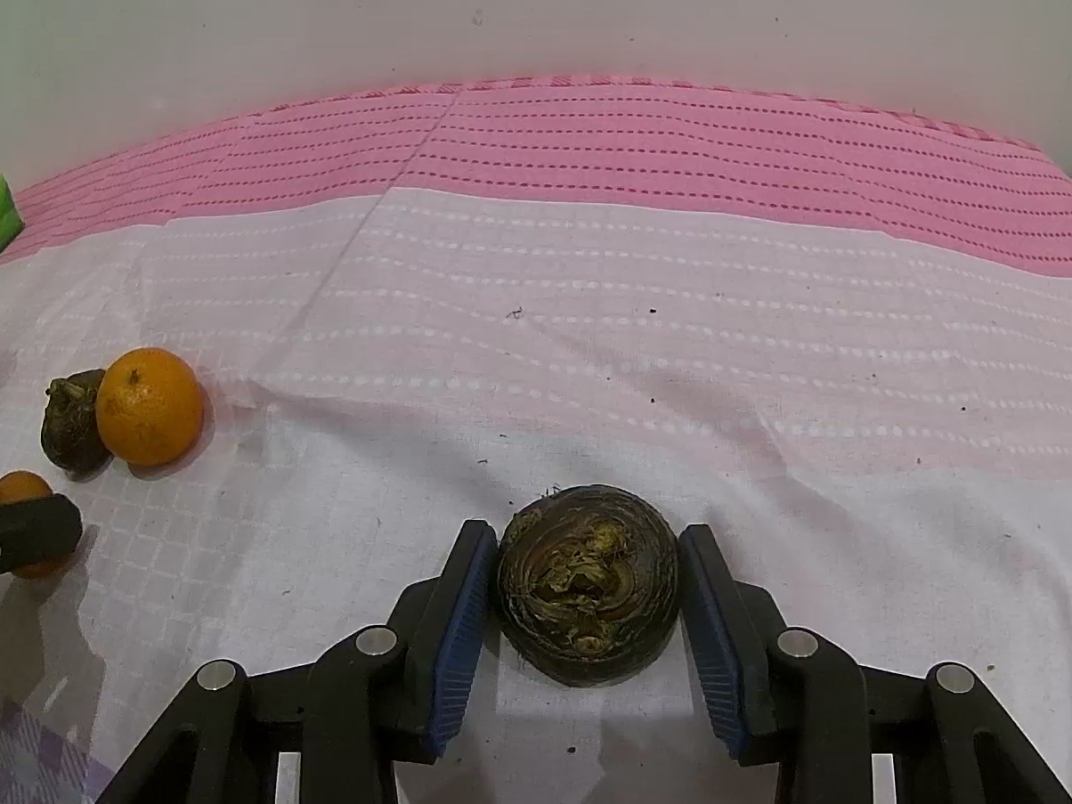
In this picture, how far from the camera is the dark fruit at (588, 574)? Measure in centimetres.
9.7 cm

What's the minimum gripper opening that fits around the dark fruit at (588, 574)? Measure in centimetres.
3.6 cm

